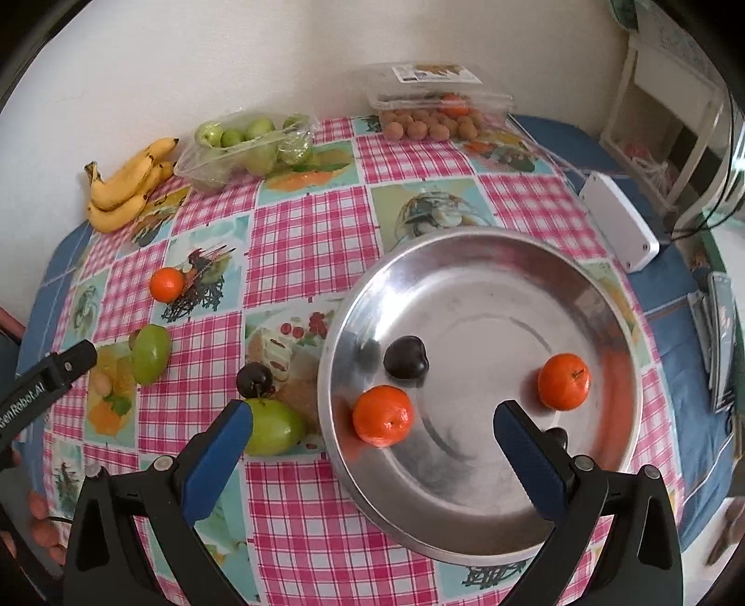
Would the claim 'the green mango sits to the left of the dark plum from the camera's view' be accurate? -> Yes.
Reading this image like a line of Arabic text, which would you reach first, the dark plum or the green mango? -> The dark plum.
